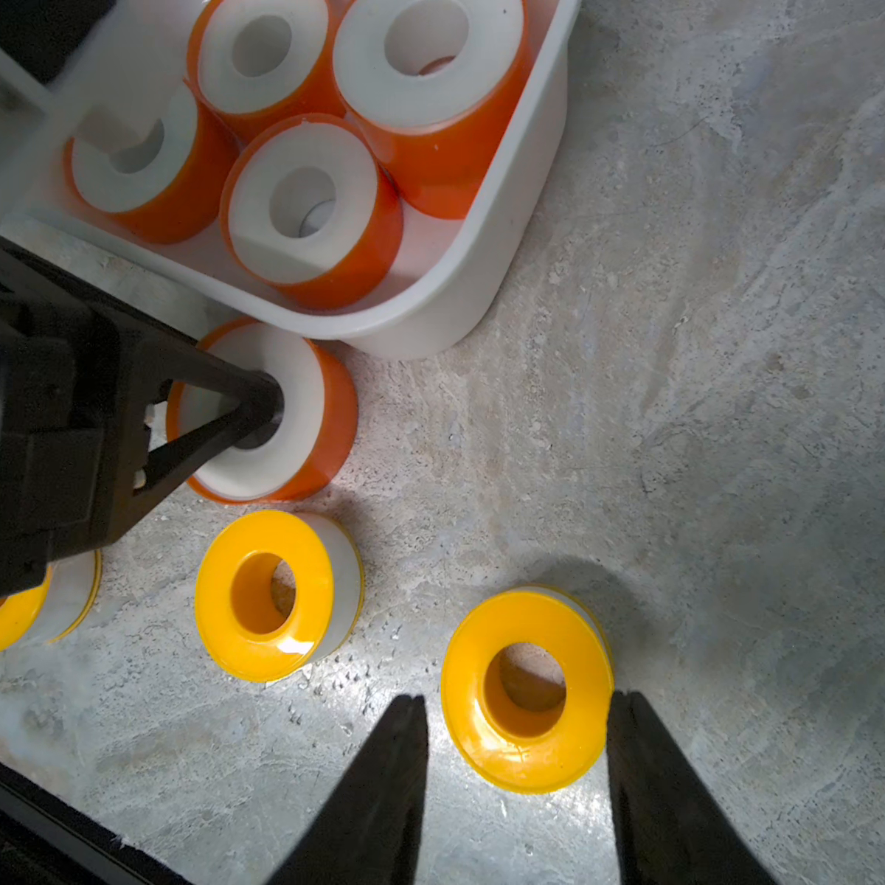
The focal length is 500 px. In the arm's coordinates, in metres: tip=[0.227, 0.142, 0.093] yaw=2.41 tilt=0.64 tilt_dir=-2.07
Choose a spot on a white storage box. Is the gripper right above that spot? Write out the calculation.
White storage box: at (435, 293)
Spot straight below the gripper: (544, 640)
Gap right in the image ≈ -0.027 m
Gap up in the image ≈ 0.096 m
Image right, in the arm's axes = (cos(yaw), sin(yaw)) = (cos(2.41), sin(2.41)) = (-0.744, 0.668)
Image up, in the arm's axes = (-sin(yaw), cos(yaw)) = (-0.668, -0.744)
Move = gap right × image right + gap up × image up = -0.027 × (-0.744, 0.668) + 0.096 × (-0.668, -0.744) = (-0.044, -0.089) m
New position = tip + move = (0.227, 0.142) + (-0.044, -0.089) = (0.183, 0.053) m
Distance to move = √((-0.044)² + (-0.089)²) = 0.099 m
Lined up (within 0.02 m)? 0.099 ≥ 0.02, so no
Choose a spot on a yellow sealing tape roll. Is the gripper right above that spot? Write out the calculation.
Yellow sealing tape roll: at (533, 751)
Spot straight below the gripper: (544, 640)
Gap right in the image ≈ -0.004 m
Gap up in the image ≈ -0.032 m
Image right, in the arm's axes = (cos(yaw), sin(yaw)) = (cos(2.41), sin(2.41)) = (-0.744, 0.668)
Image up, in the arm's axes = (-sin(yaw), cos(yaw)) = (-0.668, -0.744)
Move = gap right × image right + gap up × image up = -0.004 × (-0.744, 0.668) + (-0.032) × (-0.668, -0.744) = (0.024, 0.021) m
New position = tip + move = (0.227, 0.142) + (0.024, 0.021) = (0.251, 0.163) m
Distance to move = √(0.024² + 0.021²) = 0.032 m
Lined up (within 0.02 m)? 0.032 ≥ 0.02, so no
